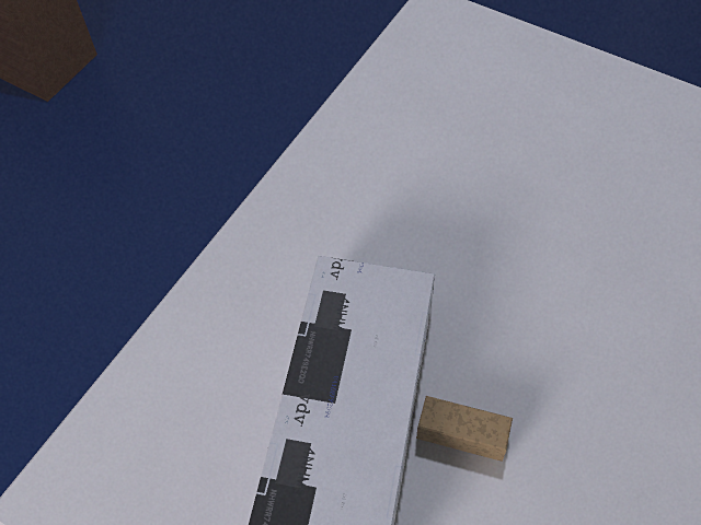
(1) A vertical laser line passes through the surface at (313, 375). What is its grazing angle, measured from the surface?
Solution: About 90 deg
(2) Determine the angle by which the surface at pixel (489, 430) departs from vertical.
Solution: About 90 deg
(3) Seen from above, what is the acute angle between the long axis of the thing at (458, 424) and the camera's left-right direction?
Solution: About 16 deg
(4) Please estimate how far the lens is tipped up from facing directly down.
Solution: About 32 deg
